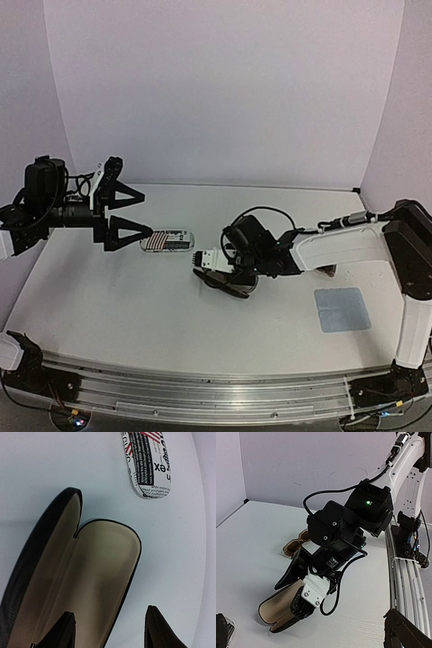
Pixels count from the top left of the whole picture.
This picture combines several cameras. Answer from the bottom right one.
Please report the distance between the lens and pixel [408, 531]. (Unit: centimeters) 60.3 cm
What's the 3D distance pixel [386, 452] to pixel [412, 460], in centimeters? 38.8 cm
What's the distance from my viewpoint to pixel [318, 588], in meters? 0.287 m
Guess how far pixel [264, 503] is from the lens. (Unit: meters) 0.843 m
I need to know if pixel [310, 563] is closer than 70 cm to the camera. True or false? true
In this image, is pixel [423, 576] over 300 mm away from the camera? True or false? true
